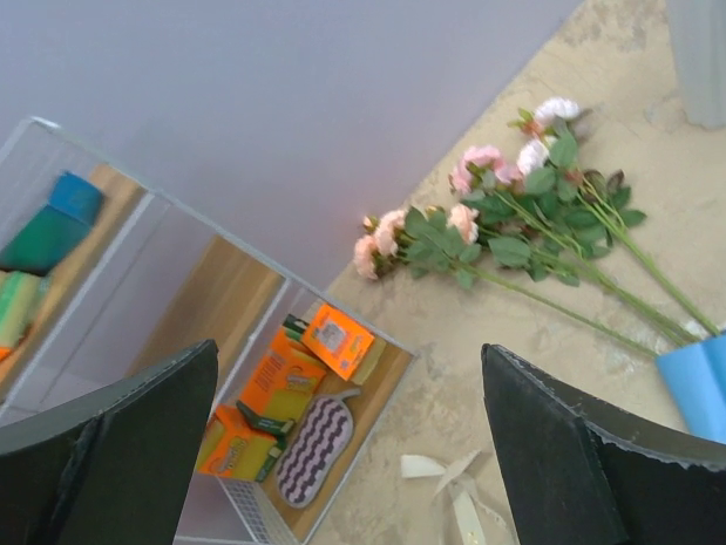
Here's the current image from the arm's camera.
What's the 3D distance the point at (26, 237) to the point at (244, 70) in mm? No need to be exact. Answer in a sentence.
They're about 329 mm apart.

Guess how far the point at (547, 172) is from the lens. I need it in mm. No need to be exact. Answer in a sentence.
That's 579 mm.

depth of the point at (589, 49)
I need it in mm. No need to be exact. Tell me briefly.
About 688 mm.

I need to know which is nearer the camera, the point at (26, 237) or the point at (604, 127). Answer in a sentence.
The point at (26, 237) is closest.

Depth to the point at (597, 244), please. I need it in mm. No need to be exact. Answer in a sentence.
I'd estimate 540 mm.

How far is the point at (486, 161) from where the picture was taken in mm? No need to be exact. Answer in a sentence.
That's 620 mm.

